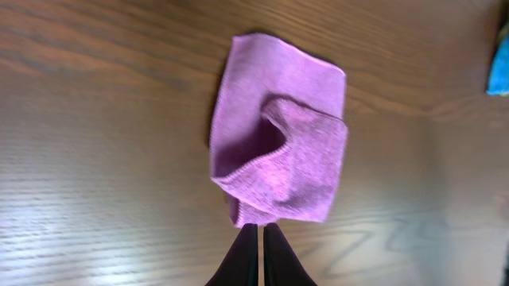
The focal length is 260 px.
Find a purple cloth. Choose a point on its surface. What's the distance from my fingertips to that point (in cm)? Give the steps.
Where the fingertips would meet: at (254, 234), depth ≈ 9.5 cm
Purple cloth: at (278, 132), depth ≈ 22.9 cm
Forward = object depth - fingertip depth = 22.9 - 9.5 = 13.4 cm
Right of the fingertips ≈ 2.0 cm
Down from the fingertips ≈ -4.4 cm
Straight-line distance = √(forward² + right² + down²) = √(13.4² + 2.0² + (-4.4)²) = 14.2 cm
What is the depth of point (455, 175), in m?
0.511
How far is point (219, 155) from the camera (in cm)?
23.0
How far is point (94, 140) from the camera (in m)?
0.199
